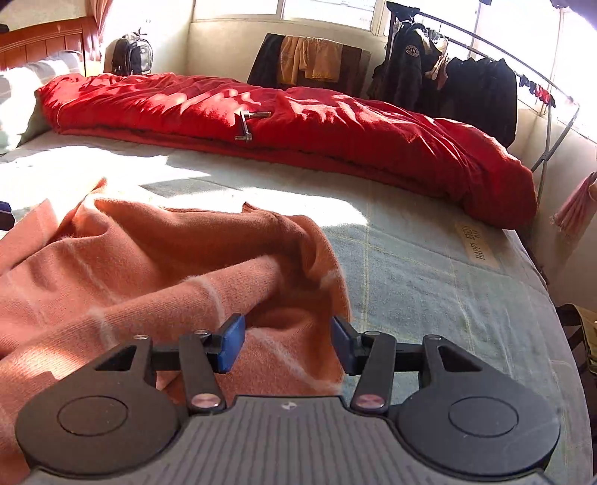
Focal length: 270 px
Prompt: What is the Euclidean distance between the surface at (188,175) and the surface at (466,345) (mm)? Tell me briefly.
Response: The distance separating the surface at (188,175) and the surface at (466,345) is roughly 543 mm.

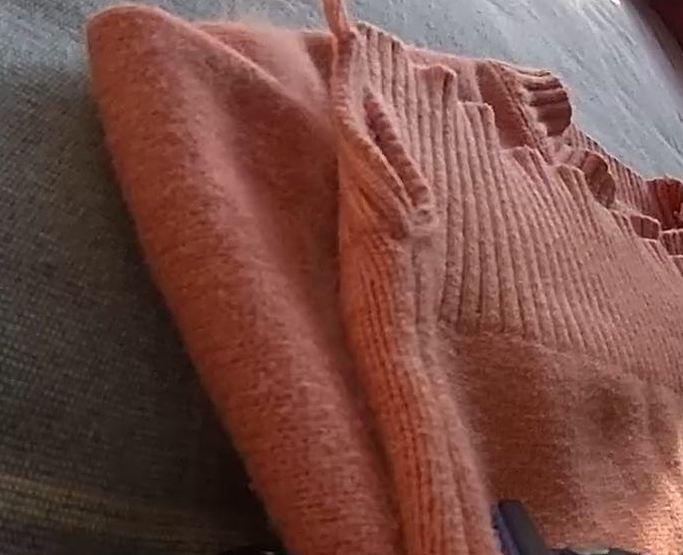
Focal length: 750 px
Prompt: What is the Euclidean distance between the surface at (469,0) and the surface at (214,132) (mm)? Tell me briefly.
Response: The distance separating the surface at (469,0) and the surface at (214,132) is roughly 248 mm.

